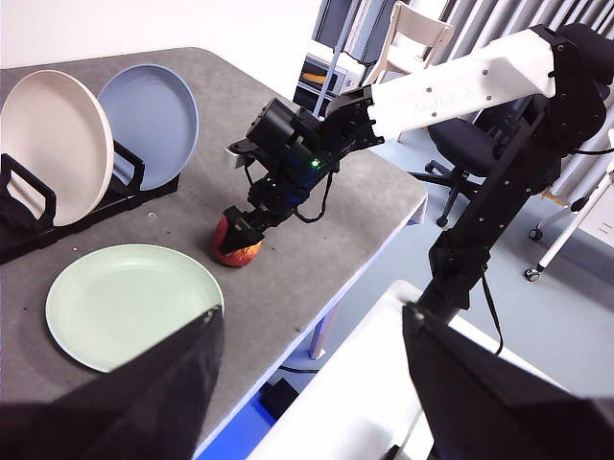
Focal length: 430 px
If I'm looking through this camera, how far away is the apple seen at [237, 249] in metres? ~0.62 m
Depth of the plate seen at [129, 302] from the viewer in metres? ~0.55 m
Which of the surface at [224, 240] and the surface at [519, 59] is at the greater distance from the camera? the surface at [224, 240]
